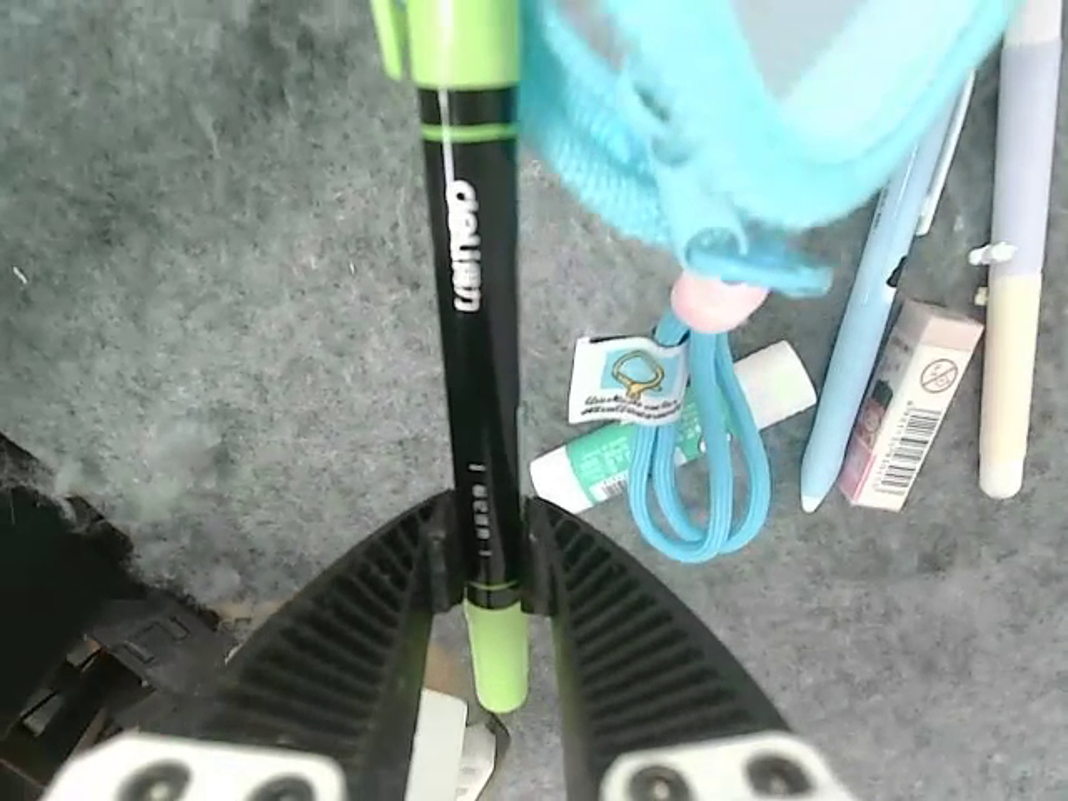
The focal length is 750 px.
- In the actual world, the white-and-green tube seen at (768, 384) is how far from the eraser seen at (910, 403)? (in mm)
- About 41 millimetres
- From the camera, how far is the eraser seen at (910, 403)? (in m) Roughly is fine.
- About 0.21 metres
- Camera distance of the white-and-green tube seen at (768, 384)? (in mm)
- About 202 millimetres
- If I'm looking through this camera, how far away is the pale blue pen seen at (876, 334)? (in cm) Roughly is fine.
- About 20 centimetres
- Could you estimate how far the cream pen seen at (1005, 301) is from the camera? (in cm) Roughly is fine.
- About 20 centimetres
